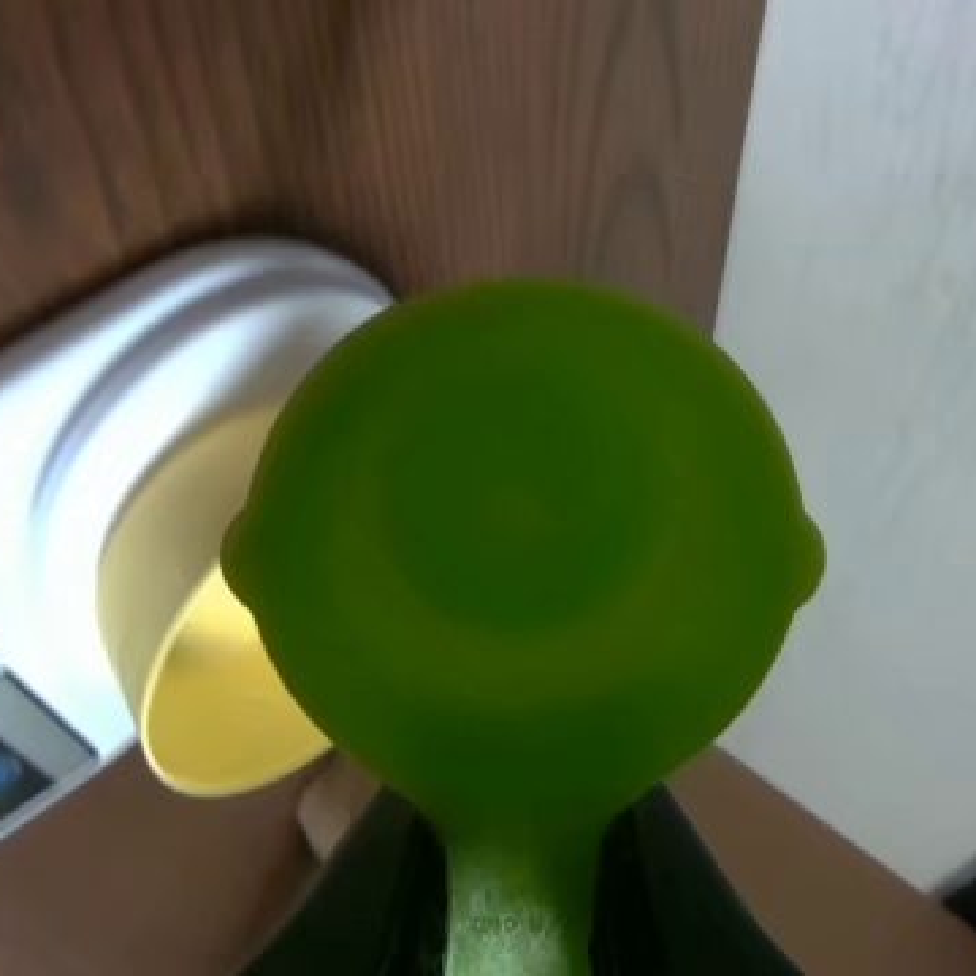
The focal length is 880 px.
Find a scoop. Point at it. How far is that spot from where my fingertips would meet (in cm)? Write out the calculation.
Where the fingertips would meet: pixel (521, 801), depth ≈ 9.5 cm
Scoop: pixel (527, 546), depth ≈ 7.2 cm
Forward = object depth - fingertip depth = 7.2 - 9.5 = -2.3 cm
Right of the fingertips ≈ 0.1 cm
Down from the fingertips ≈ -2.9 cm
Total distance = sqrt(forward^2 + right^2 + down^2) = sqrt((-2.3)^2 + 0.1^2 + (-2.9)^2) = 3.7 cm
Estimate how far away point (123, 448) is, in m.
0.223
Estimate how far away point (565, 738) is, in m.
0.073
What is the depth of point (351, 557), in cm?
7.3
